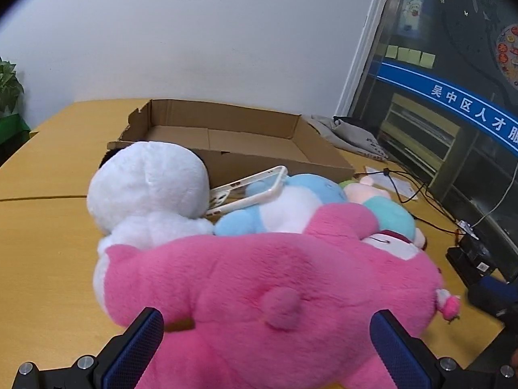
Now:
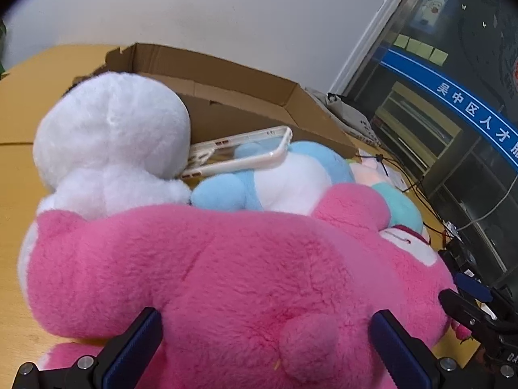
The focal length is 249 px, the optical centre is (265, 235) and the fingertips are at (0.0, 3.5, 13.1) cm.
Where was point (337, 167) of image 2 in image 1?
[327, 191]
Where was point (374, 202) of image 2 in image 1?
[357, 215]
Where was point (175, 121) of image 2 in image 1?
[196, 176]
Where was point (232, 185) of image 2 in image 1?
[243, 218]
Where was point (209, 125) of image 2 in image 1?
[223, 171]
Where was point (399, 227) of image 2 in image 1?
[384, 232]
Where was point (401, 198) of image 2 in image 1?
[393, 207]
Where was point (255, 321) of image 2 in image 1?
[248, 294]
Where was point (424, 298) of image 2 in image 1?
[399, 284]
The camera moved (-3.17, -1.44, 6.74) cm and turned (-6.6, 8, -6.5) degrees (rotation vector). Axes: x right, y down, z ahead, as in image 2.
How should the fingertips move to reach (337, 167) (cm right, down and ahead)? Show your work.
Same point in image 1: (327, 191)
Lens distortion: small
Without the rotation = (327, 191) rotated by (6.6, -8, 6.5) degrees = (298, 168)
Disparity in x = 298 - 337 = -39 px
Pixels from centre = 298 - 265 = 33 px
Depth = (focal length * move right - pixels from centre * move ahead) / disparity = (249 * (-3.17) - 33 * 6.74) / (-39) = (-789.33 - 222.42) / (-39) = -1011.75 / (-39) = 25.9 cm
Right of the camera: about 7.9 cm
Down from the camera: about -7.5 cm
Offset = (right, down, depth) - fingertips = (7.9, -7.5, 25.9) - (0.0, 3.5, 13.1) = (7.9, -11.0, 12.8) cm
Between the fingers? no
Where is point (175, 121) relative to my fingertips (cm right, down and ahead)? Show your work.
Same point in image 1: (196, 176)
Lens distortion: too large to triangulate
Depth: about 19.1 cm
Right of the camera: about -7.8 cm
Down from the camera: about -9.9 cm
Offset = (right, down, depth) - fingertips = (-7.8, -9.9, 19.1) - (0.0, 3.5, 13.1) = (-7.8, -13.4, 6.0) cm
Between the fingers? no
